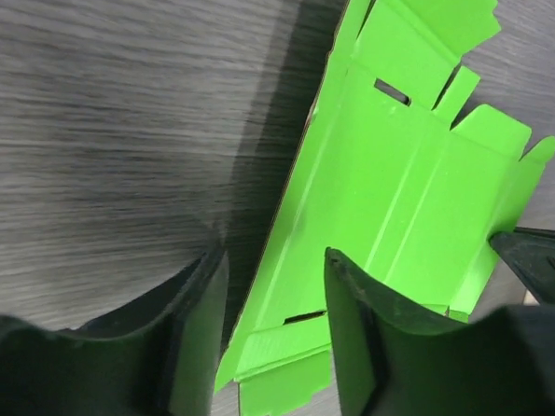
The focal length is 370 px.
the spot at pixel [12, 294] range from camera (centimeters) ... 11.5
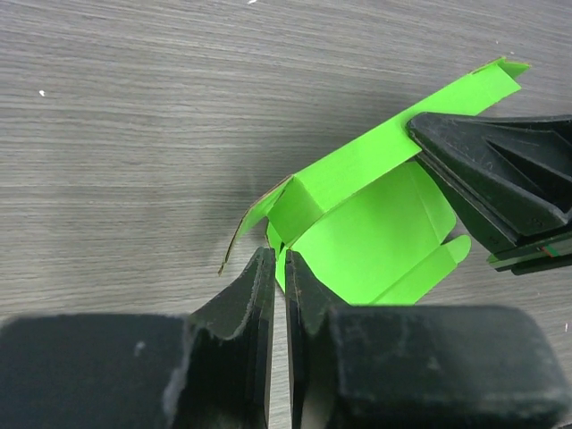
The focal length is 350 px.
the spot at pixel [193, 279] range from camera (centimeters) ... 22.7
